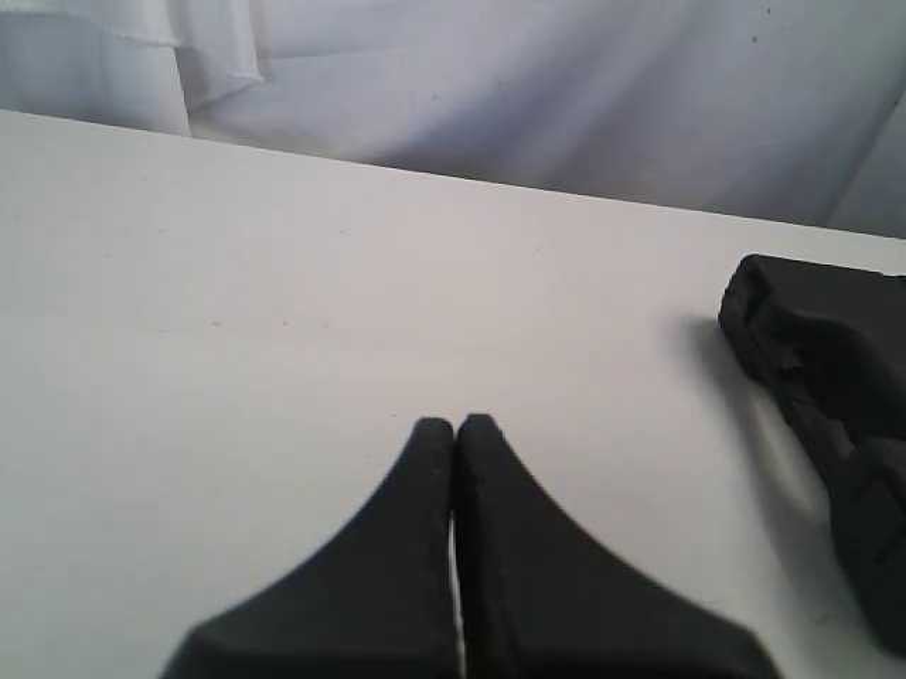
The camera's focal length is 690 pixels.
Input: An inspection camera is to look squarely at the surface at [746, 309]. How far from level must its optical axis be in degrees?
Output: 7
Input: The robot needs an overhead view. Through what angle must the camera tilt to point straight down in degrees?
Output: 54
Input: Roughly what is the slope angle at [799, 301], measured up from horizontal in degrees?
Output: 1
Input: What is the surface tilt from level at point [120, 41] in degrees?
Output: 88
